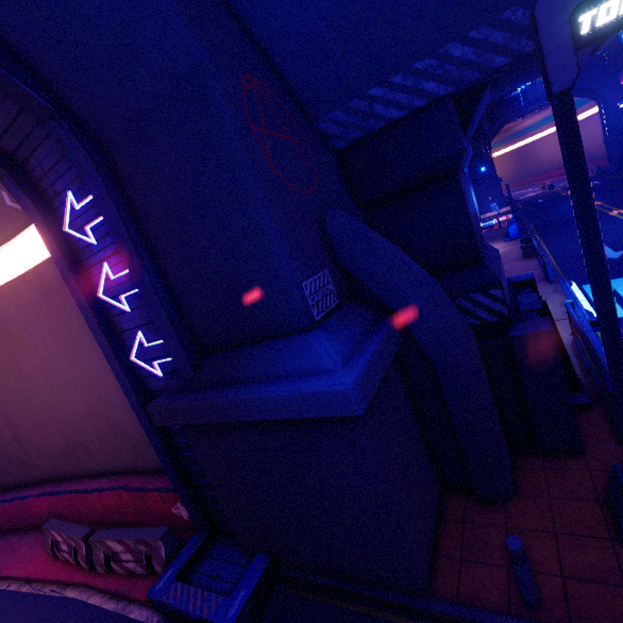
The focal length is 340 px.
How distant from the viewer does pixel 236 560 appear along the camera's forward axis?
24.2ft

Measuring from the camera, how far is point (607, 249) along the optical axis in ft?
56.0

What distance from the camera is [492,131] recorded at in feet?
146

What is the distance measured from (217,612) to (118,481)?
5.63 m

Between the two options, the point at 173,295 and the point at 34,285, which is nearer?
the point at 173,295

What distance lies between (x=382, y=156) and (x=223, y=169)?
3540mm

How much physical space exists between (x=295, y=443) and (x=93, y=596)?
24.0ft

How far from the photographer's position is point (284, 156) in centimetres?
533

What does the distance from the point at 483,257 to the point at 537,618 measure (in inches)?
236

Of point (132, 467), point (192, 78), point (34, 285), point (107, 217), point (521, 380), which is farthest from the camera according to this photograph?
point (132, 467)

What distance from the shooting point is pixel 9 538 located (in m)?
12.0

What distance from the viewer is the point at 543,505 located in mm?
5962

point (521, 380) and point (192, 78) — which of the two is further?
point (521, 380)

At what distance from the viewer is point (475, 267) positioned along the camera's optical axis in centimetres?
701

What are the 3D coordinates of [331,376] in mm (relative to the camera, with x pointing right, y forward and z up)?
(263, 4490, -856)

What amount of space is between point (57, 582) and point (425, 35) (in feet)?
47.5

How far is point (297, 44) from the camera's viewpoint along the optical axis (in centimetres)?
530

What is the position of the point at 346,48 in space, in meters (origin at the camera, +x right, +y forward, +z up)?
(0.55, 5.30, 4.17)

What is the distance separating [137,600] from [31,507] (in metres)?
7.03

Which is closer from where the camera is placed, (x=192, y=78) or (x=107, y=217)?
(x=192, y=78)

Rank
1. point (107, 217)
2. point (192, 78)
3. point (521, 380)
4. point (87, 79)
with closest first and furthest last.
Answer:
point (192, 78), point (87, 79), point (107, 217), point (521, 380)

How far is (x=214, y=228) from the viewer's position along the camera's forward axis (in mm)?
5158

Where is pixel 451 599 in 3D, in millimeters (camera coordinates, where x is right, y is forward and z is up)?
(2117, 5187, -4340)
